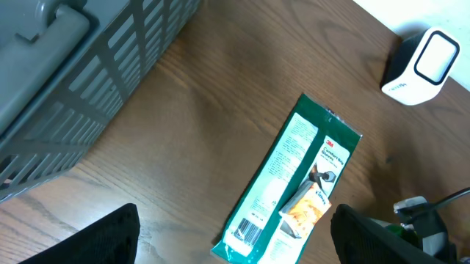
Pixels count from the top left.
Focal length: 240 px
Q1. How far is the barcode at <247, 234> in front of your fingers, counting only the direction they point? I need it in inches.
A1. 7

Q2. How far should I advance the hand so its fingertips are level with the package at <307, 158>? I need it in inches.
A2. 11

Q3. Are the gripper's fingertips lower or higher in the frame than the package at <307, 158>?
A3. lower

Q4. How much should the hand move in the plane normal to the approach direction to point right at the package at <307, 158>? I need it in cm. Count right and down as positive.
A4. 12, 14

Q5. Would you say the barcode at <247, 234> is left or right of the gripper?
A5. right

